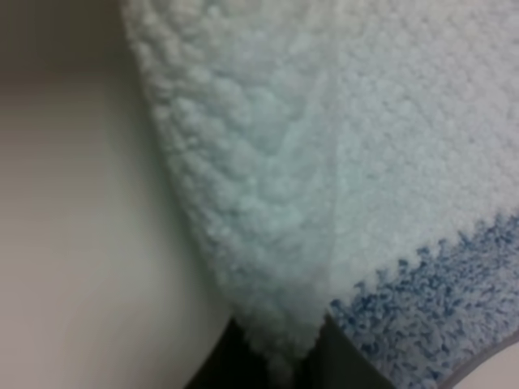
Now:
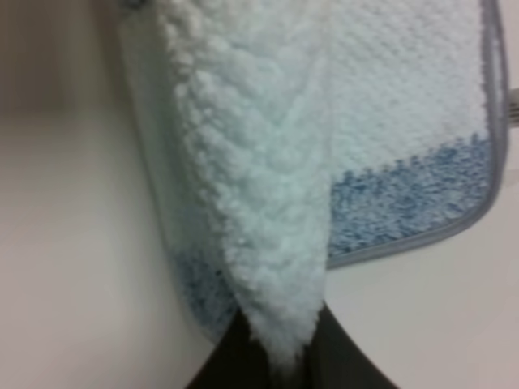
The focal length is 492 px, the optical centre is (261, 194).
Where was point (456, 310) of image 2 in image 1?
out of view
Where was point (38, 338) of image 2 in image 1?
out of view
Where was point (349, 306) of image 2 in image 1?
out of view
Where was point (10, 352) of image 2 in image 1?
out of view
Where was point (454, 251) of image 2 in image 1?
out of view
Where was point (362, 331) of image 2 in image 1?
out of view
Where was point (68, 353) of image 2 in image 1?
out of view
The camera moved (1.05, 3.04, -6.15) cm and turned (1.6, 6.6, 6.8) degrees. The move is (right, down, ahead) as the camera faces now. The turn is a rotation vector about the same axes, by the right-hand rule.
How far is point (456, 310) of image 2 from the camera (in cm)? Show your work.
In image 1: out of view, so can't triangulate
Depth ≈ 28.1 cm
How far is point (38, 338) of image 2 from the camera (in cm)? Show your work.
In image 1: out of view, so can't triangulate
Depth ≈ 25.2 cm
